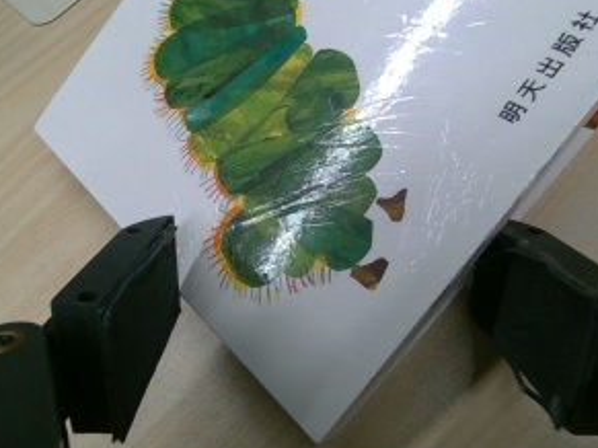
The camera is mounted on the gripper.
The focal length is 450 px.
Query: Find the distance between the surface at (500, 414) and the camera. (in centimetres)
Result: 9.7 cm
Query: Is the surface at (181, 7) or the surface at (572, 296) the nearer one?
Result: the surface at (572, 296)
Query: How far does the camera sit from the surface at (426, 114)? (in centimetres)
Result: 8.7 cm
